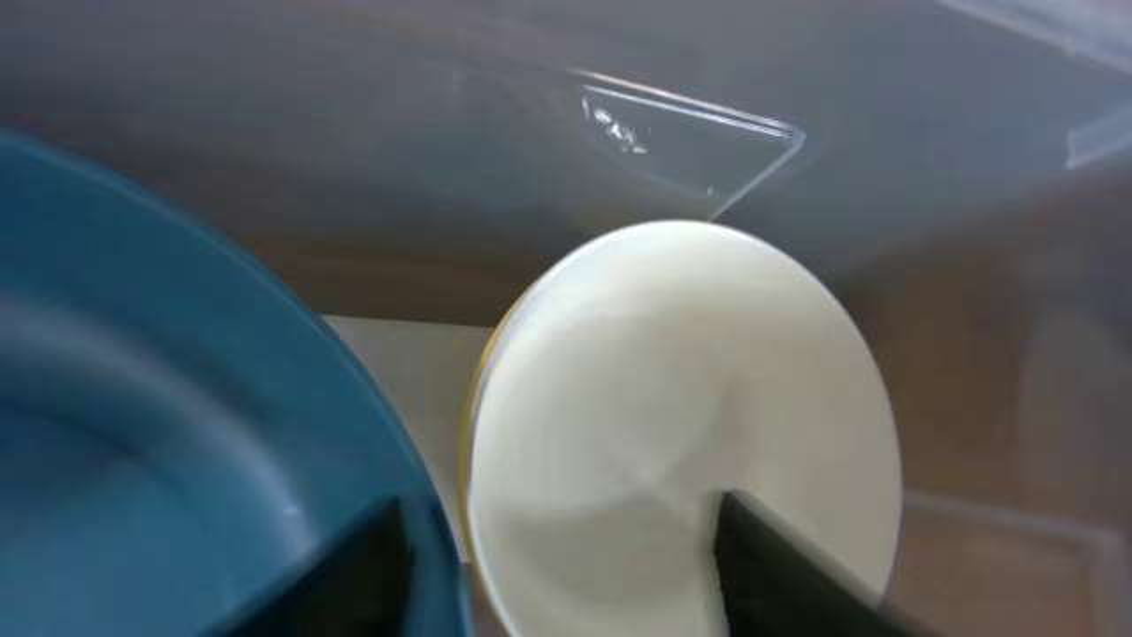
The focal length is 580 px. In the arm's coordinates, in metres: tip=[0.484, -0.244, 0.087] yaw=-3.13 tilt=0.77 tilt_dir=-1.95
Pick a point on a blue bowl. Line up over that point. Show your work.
Blue bowl: at (206, 443)
Spot straight below the gripper: (470, 494)
Gap right in the image ≈ -0.065 m
Gap up in the image ≈ 0.013 m
Image right, in the arm's axes = (cos(yaw), sin(yaw)) = (cos(-3.13), sin(-3.13)) = (-1.000, -0.012)
Image up, in the arm's axes = (-sin(yaw), cos(yaw)) = (0.012, -1.000)
Move = gap right × image right + gap up × image up = -0.065 × (-1.000, -0.012) + 0.013 × (0.012, -1.000) = (0.065, -0.012) m
New position = tip + move = (0.484, -0.244) + (0.065, -0.012) = (0.549, -0.256) m
Distance to move = √(0.065² + (-0.012)²) = 0.066 m
Lined up before moving (within 0.02 m)? 0.066 ≥ 0.02, so no
